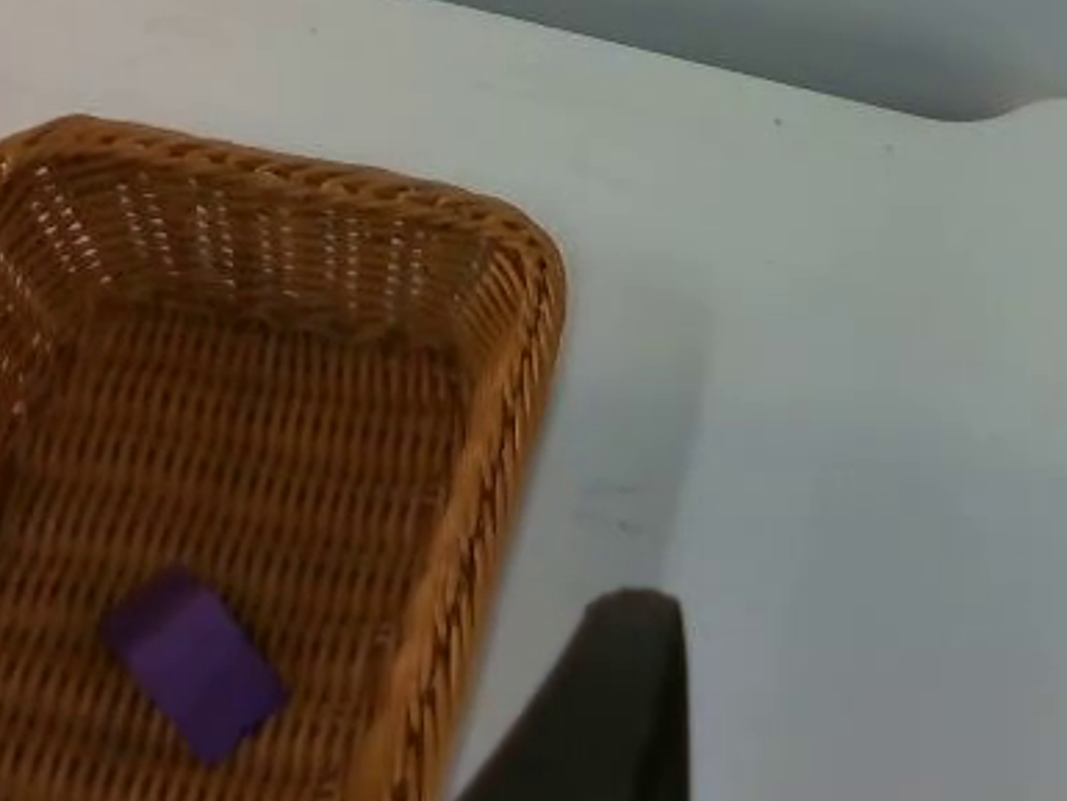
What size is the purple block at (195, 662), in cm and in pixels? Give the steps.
Real size ≈ 5.6 cm
Opposite edges: (136, 589), (252, 731)
Size in pixels = √((252 − 136)² + (731 − 589)²) = 183 px
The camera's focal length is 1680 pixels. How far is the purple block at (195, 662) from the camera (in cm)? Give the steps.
Depth = focal length × real size ÷ size in pixels = 1680 × 5.6 ÷ 183 = 51.4 cm
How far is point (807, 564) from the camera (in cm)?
55.7
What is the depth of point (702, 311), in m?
0.612
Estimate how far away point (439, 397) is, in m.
0.576
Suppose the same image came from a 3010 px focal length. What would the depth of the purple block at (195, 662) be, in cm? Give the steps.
Depth = focal length × real size ÷ size in pixels = 3010 × 5.6 ÷ 183 = 92.1 cm
